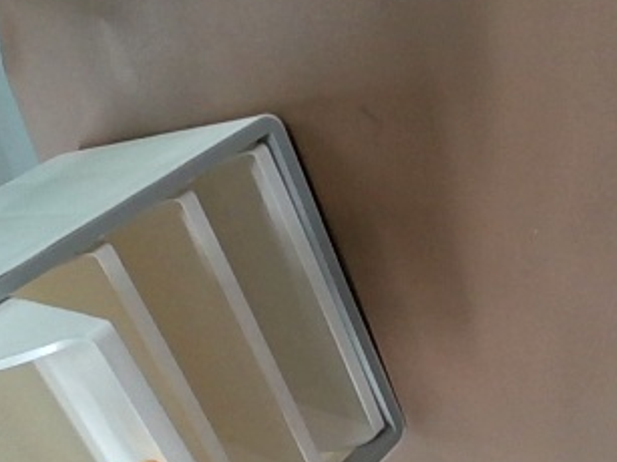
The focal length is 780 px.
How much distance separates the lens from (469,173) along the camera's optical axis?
0.44 meters

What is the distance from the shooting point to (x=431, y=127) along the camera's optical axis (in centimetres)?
44.8

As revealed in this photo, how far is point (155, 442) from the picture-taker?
1.126ft

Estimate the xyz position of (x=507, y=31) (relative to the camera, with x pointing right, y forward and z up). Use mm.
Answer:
(96, 383, 95)

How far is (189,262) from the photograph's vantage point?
1.748 feet

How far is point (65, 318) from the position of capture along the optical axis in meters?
0.35

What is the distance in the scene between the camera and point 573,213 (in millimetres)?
406

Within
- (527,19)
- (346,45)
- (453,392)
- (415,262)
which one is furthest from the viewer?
(453,392)

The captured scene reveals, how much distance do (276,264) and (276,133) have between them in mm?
103

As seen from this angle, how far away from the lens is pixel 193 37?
0.57 metres

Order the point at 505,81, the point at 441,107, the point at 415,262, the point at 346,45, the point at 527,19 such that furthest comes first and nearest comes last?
the point at 415,262
the point at 346,45
the point at 441,107
the point at 505,81
the point at 527,19

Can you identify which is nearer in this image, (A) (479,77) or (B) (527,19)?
(B) (527,19)

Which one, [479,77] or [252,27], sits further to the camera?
[252,27]

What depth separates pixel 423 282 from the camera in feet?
1.70

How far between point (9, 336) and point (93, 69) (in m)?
0.39

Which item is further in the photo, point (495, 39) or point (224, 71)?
point (224, 71)

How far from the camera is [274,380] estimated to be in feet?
1.78

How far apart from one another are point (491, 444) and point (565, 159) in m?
0.25

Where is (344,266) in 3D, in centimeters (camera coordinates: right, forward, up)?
(2.7, 57.2, -2.6)

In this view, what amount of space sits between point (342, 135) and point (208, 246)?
0.367 ft

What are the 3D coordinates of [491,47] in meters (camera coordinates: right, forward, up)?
(0.090, 0.394, 0.090)

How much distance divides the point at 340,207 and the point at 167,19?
0.621 ft

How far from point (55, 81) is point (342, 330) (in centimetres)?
39.2
